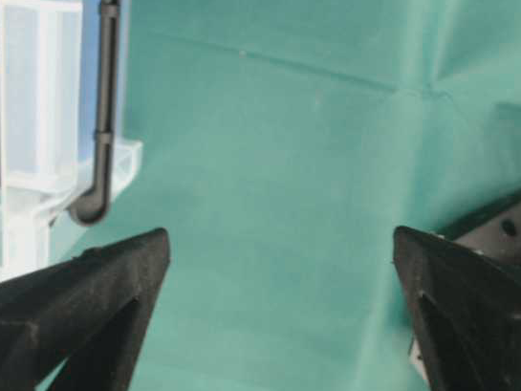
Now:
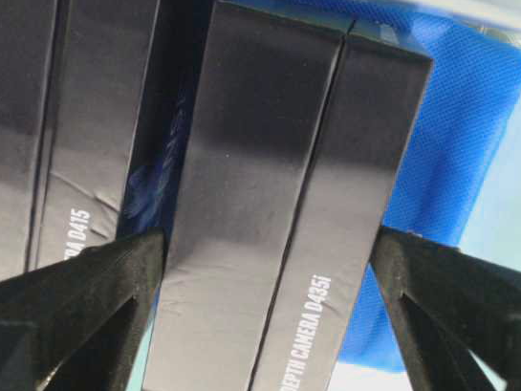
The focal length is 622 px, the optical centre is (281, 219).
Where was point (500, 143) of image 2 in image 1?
out of view
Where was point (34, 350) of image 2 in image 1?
on the gripper
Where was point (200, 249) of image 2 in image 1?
out of view
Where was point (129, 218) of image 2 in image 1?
out of view
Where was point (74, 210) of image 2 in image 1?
out of view
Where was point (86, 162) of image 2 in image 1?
out of view
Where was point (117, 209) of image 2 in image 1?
out of view
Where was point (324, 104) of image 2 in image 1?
out of view
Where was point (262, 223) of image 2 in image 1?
out of view
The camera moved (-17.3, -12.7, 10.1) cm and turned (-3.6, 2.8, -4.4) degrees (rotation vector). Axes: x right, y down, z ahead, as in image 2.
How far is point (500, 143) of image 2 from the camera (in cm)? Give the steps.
Match in image 1: out of view, so can't triangulate
Depth ≈ 20.5 cm
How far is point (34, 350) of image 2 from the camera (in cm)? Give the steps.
Match in image 1: it moves with the camera, so can't triangulate
Depth ≈ 9.0 cm
